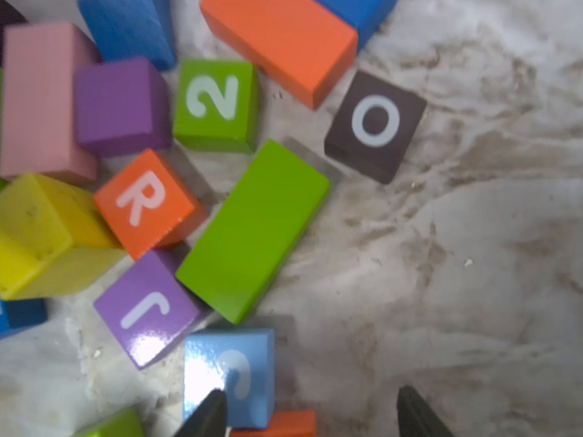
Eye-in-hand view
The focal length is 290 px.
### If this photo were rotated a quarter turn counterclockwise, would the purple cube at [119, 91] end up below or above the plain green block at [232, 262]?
Below.

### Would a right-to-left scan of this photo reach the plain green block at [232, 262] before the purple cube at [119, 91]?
Yes.

